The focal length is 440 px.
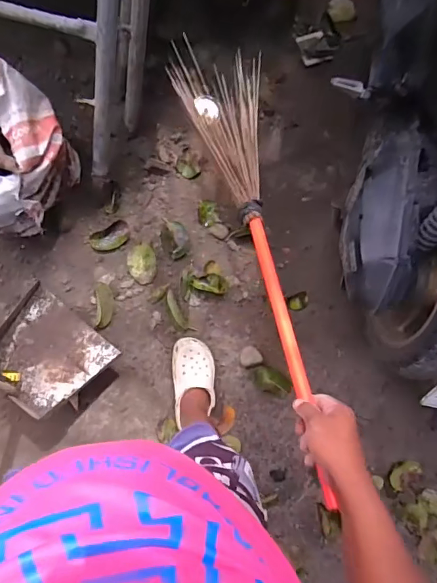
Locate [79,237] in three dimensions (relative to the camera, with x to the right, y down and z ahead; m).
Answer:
(-0.432, -0.162, 1.368)

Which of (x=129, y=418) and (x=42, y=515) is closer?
(x=42, y=515)

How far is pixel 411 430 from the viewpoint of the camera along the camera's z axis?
4.627 feet

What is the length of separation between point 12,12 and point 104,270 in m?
0.664

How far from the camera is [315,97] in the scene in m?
1.594

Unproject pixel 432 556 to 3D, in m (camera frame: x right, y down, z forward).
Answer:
(0.699, 0.871, 1.438)

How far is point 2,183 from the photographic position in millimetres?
1080

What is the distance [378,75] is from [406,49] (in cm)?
7.9

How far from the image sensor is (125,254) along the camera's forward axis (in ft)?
4.535

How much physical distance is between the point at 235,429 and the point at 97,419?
429mm

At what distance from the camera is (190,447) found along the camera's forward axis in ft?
2.459

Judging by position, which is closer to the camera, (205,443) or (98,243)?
(205,443)

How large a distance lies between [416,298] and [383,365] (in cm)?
28.2

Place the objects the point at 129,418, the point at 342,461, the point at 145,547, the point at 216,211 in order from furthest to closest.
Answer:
the point at 216,211 > the point at 129,418 > the point at 342,461 > the point at 145,547

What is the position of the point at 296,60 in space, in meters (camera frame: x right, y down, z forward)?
(0.262, -0.780, 1.608)

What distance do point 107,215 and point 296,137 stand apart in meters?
0.692

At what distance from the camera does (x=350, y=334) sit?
55.38 inches

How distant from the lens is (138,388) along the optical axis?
1.328 m

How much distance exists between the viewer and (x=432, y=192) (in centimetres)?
102.1

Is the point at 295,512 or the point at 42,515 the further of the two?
the point at 295,512

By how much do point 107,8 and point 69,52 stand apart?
548 millimetres

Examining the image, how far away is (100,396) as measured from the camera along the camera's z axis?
1.317 metres

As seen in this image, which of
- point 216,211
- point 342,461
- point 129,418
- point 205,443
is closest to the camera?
point 342,461
